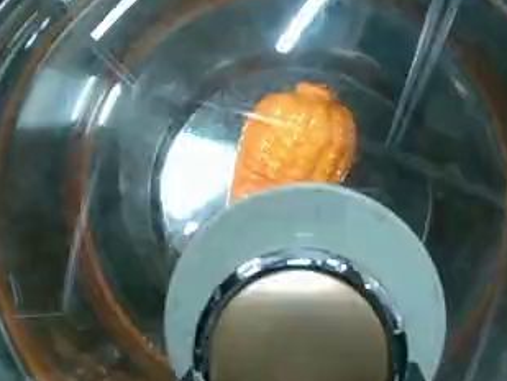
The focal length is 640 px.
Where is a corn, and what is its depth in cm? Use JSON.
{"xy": [291, 138], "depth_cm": 23.9}
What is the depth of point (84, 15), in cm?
19.3
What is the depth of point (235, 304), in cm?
13.4
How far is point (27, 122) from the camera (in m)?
0.200
